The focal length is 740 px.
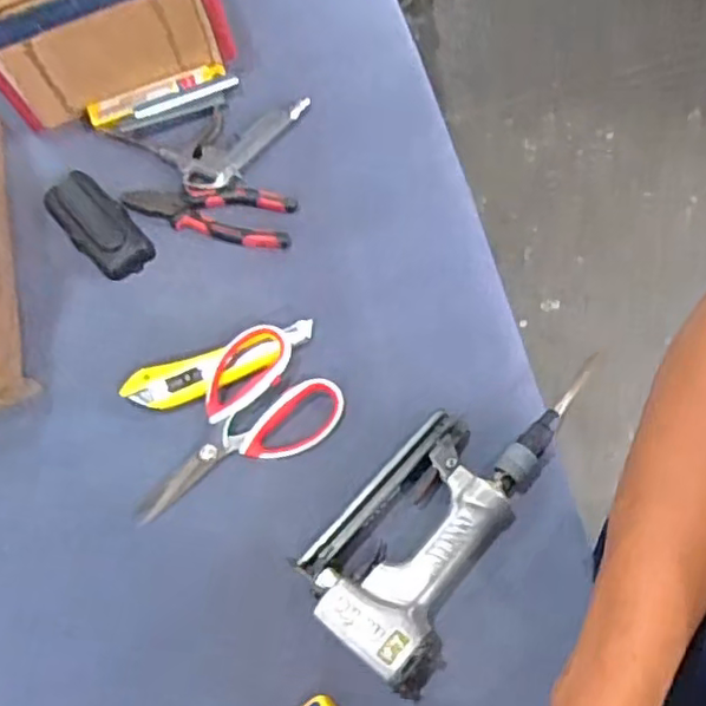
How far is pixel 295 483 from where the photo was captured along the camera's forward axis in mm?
621

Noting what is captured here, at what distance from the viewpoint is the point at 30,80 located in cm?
73.6

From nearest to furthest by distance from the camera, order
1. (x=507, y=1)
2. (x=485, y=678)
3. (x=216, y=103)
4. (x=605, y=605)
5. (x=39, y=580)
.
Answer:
(x=605, y=605) < (x=485, y=678) < (x=39, y=580) < (x=216, y=103) < (x=507, y=1)

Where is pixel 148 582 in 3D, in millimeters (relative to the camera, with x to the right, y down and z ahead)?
(-164, 188, 602)

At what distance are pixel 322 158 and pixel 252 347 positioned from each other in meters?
0.205

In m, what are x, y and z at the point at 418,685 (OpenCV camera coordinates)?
(0.051, 0.260, 0.545)

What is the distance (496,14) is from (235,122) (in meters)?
1.235

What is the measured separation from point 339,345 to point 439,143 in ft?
0.783

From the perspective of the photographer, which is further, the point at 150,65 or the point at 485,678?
the point at 150,65

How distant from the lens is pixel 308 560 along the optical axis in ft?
1.865

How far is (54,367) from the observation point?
687mm

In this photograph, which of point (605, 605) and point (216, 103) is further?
point (216, 103)

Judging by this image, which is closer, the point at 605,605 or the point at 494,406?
the point at 605,605

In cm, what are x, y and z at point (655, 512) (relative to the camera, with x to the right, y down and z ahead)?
(14.2, 7.5, 32.4)

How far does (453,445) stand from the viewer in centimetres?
60.4

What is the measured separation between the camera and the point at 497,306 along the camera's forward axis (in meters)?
0.682

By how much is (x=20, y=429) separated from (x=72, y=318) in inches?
4.26

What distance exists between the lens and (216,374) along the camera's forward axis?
0.650m

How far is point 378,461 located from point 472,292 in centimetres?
18.4

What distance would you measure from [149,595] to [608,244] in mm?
1215

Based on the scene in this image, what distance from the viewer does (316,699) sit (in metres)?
0.530

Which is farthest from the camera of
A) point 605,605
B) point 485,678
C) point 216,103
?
point 216,103

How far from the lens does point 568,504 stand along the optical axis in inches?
23.40
